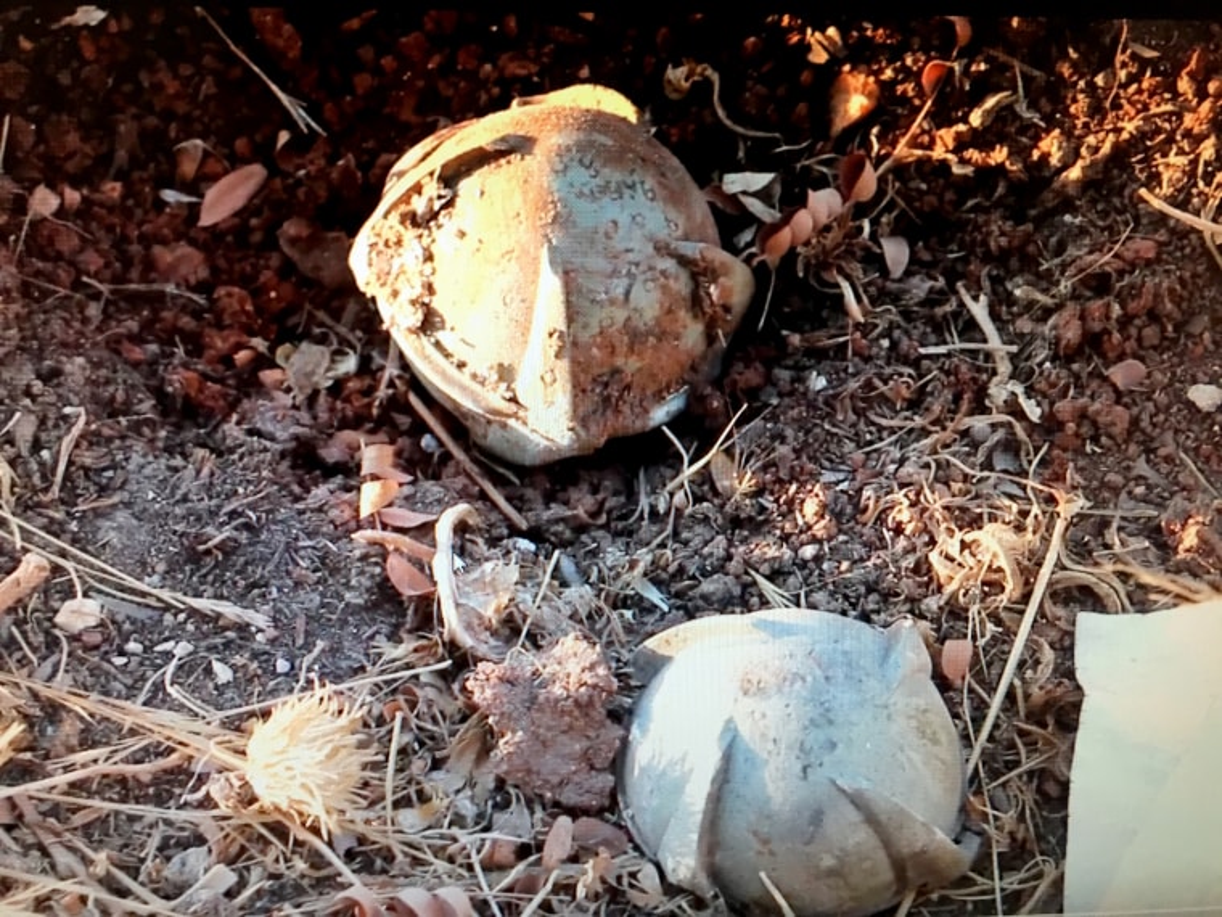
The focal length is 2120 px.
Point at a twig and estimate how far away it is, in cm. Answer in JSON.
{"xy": [1026, 625], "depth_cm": 38.3}
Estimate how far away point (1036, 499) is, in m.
0.40
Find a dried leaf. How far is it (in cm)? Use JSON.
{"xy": [394, 542], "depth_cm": 40.4}
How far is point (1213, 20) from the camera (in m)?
0.40
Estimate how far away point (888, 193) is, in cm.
44.1
